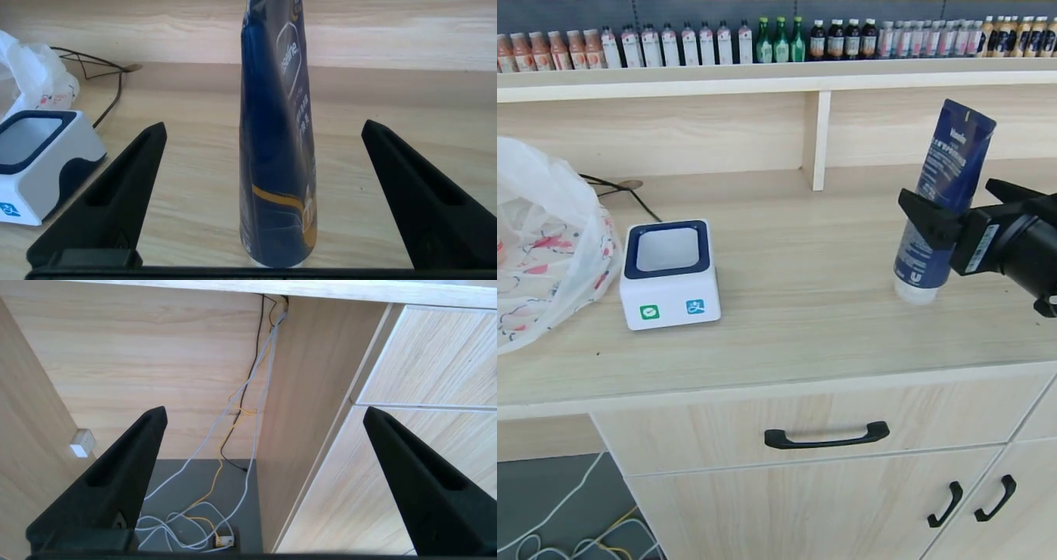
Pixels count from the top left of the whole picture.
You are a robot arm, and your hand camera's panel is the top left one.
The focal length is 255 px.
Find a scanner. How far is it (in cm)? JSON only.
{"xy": [35, 163], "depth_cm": 24.3}
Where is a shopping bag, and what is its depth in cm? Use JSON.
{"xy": [31, 70], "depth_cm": 40.5}
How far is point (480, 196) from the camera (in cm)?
24.0
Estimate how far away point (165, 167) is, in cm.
31.0
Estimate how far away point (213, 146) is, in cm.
33.4
